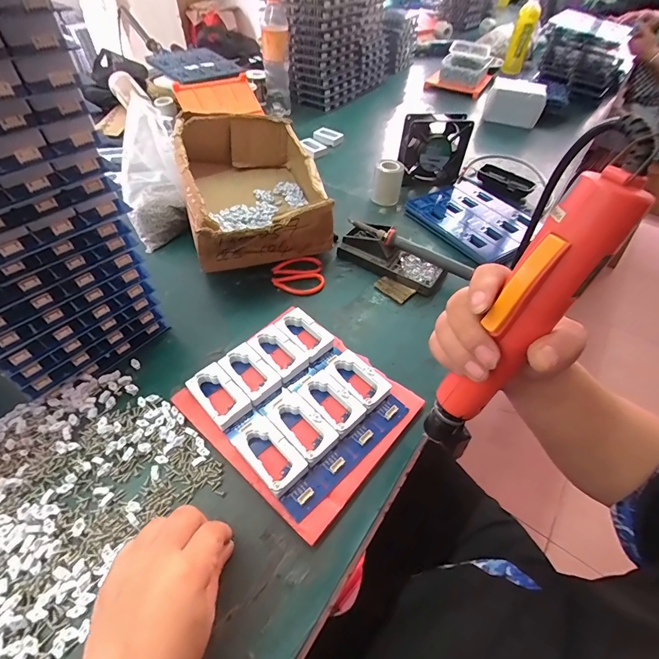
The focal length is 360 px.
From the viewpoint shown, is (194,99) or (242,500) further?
(194,99)

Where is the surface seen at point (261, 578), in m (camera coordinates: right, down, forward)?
(-0.057, 0.210, 0.307)

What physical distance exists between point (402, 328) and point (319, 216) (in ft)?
0.627

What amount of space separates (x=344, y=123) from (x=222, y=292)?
721 millimetres

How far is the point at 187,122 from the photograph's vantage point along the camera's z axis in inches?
22.35

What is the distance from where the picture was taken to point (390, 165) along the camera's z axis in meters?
0.633

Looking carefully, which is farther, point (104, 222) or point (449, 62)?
point (449, 62)

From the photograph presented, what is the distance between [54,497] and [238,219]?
422 millimetres

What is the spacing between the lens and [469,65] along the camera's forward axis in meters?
1.047

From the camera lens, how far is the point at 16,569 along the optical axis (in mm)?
295

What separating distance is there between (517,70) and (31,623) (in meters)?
1.745

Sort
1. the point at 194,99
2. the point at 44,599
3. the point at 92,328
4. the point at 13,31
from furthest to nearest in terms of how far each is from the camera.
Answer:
the point at 194,99 > the point at 92,328 > the point at 44,599 > the point at 13,31

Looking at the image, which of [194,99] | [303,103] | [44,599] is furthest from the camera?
[303,103]

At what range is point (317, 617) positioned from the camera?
0.293 metres

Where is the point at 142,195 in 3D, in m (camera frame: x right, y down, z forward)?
(-0.288, -0.206, 0.561)

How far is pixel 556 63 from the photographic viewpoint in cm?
100.7

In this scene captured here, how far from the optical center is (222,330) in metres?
0.479

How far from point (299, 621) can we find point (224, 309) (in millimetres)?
358

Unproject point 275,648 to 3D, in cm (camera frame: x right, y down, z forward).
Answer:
(-4.2, 24.6, 28.0)

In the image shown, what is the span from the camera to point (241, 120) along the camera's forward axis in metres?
0.611

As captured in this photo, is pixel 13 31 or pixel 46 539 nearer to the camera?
pixel 13 31

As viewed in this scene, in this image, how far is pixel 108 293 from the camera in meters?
0.395

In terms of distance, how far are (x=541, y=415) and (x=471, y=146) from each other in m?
0.896
